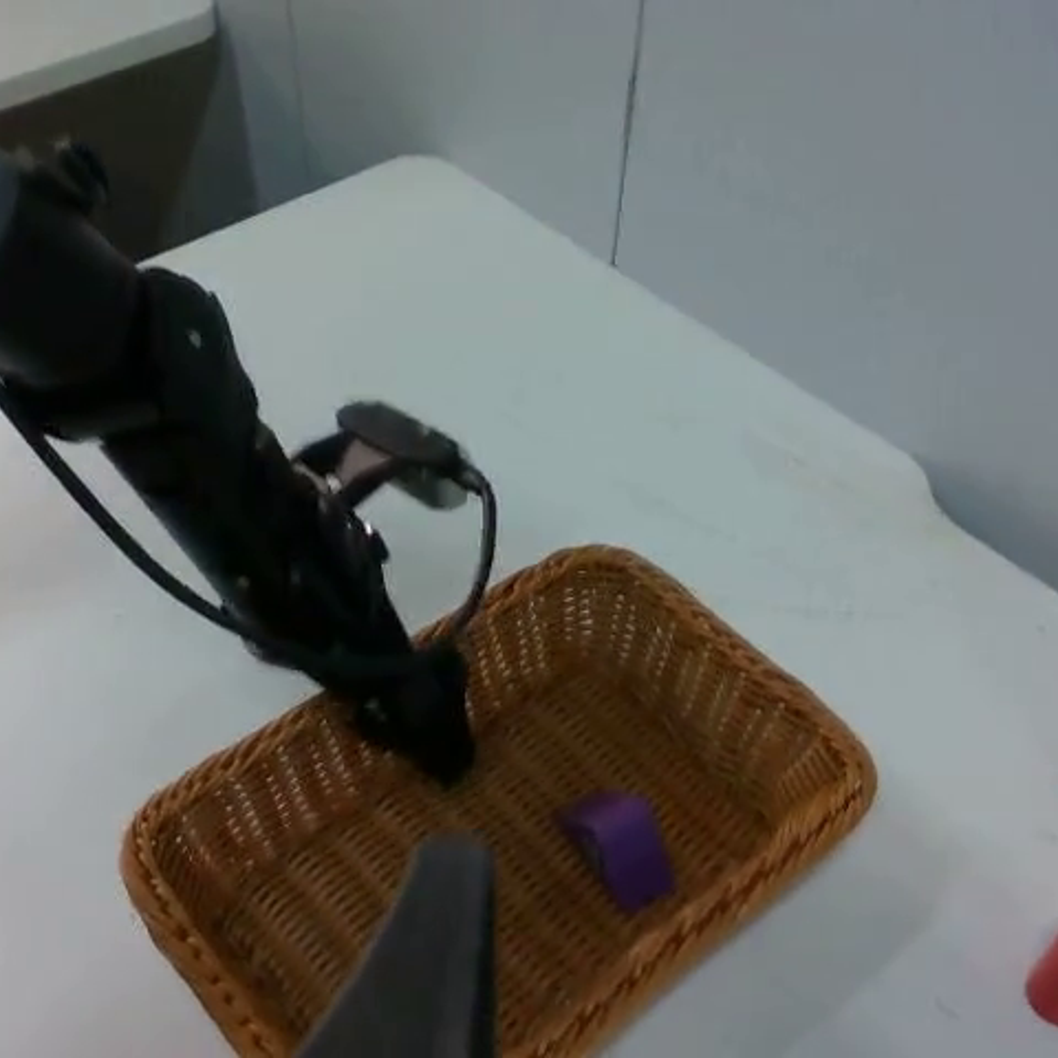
What would you say the width of the block is? Measure in millimetres.
35

Check the length of the block. Measure in millimetres.
55

Give an estimate of the distance between the block at (616, 845) and the basket at (821, 748). Measure in millimetres.
103

